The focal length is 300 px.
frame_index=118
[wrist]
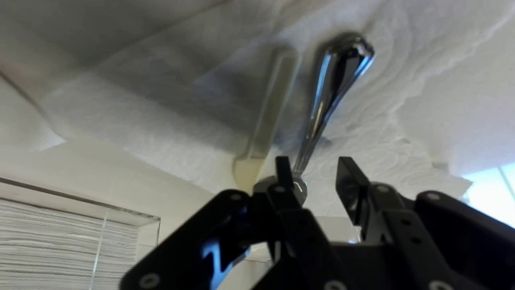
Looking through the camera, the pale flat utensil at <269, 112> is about 0.140 m away.
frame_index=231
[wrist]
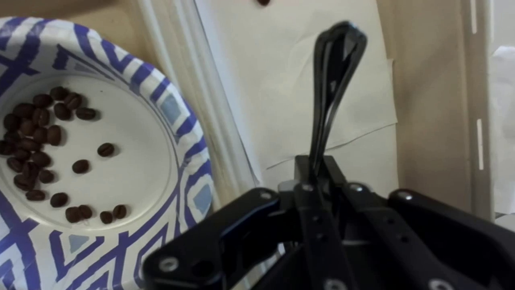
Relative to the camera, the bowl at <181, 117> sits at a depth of 0.163 m.
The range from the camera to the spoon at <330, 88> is 0.133 m.
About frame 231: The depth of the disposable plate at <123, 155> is 0.185 m.
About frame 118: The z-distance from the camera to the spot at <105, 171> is 0.188 m.
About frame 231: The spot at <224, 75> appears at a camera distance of 0.186 m.
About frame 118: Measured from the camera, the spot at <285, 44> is 0.106 m away.
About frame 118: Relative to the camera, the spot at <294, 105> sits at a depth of 0.137 m.
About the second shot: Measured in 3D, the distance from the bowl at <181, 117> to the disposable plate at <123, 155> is 0.052 m.
